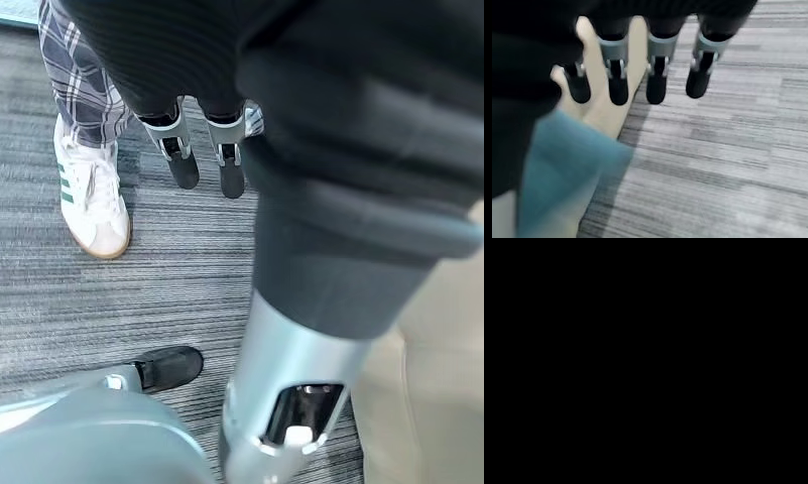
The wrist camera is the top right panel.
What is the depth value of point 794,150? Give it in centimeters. About 63.1 cm
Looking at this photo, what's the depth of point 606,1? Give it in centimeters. About 7.5 cm
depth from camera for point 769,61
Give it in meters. About 0.792 m
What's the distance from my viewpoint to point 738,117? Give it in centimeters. About 71.0 cm
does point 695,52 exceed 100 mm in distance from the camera Yes
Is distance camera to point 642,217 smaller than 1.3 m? Yes
